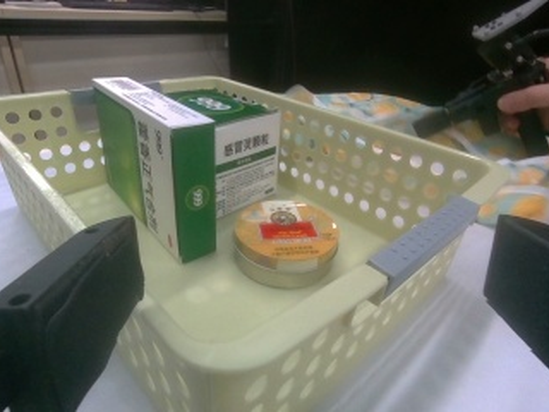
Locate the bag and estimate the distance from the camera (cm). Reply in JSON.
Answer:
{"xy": [530, 184], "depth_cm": 35.4}

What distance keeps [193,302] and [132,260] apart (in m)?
0.137

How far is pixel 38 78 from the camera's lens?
1.287m

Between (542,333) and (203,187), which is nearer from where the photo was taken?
(542,333)

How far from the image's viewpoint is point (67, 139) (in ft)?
0.992

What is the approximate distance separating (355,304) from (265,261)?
11.7cm

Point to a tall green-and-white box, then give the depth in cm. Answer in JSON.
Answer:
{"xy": [162, 162], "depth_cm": 22.1}

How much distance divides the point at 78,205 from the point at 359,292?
0.264m

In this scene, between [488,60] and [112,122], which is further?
[488,60]

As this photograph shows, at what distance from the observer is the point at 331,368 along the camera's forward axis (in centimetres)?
16.1

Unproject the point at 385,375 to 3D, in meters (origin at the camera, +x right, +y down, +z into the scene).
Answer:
(0.055, 0.084, 0.184)

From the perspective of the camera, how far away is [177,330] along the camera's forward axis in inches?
3.94

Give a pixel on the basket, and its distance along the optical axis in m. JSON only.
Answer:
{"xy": [428, 236], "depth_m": 0.143}

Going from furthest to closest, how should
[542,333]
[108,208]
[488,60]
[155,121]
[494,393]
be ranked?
[488,60], [108,208], [155,121], [494,393], [542,333]

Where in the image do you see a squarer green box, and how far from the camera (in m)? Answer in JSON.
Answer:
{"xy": [244, 146], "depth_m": 0.283}

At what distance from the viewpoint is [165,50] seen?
1.560m

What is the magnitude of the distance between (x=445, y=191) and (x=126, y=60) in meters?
1.522

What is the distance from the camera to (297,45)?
4.255ft

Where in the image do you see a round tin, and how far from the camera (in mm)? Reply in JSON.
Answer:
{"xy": [285, 239], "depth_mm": 237}

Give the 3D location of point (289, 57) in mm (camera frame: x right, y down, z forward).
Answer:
(53, -543, 1359)

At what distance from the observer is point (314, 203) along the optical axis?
0.322m

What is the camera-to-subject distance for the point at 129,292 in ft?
0.284
